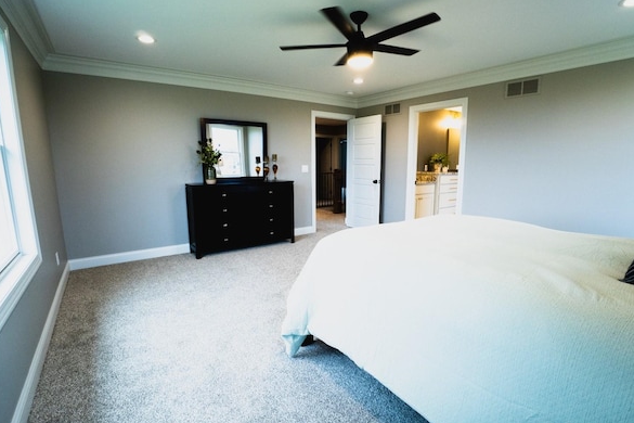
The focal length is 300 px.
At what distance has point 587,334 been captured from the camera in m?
0.87

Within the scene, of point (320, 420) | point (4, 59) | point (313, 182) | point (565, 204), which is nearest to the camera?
point (320, 420)

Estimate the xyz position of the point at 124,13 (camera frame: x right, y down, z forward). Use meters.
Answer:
(-1.54, -1.58, 2.51)

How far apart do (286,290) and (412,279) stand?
190 centimetres

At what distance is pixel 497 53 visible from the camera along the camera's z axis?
3.34 m

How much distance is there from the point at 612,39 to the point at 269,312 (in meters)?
4.18

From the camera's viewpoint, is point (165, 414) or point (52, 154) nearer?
point (165, 414)

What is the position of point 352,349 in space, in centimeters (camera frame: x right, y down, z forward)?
(19, 72, 155)

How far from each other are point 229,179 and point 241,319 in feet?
8.37

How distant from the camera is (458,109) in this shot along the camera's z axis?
6069 mm

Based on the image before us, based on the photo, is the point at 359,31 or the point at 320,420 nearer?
the point at 320,420

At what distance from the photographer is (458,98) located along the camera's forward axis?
4.29 metres

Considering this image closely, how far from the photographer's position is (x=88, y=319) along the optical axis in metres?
2.48

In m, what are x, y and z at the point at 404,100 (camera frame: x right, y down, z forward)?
(1.46, -1.84, 5.06)

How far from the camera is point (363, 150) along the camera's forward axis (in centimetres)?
559

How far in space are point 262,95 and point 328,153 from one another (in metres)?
5.14

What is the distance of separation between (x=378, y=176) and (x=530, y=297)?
4458 mm

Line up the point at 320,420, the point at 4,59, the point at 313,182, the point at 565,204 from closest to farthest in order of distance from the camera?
the point at 320,420, the point at 4,59, the point at 565,204, the point at 313,182

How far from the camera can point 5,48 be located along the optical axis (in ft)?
6.73

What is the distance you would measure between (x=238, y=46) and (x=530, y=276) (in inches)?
128

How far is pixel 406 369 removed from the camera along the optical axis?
4.20ft

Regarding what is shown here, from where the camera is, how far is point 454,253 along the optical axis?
152cm
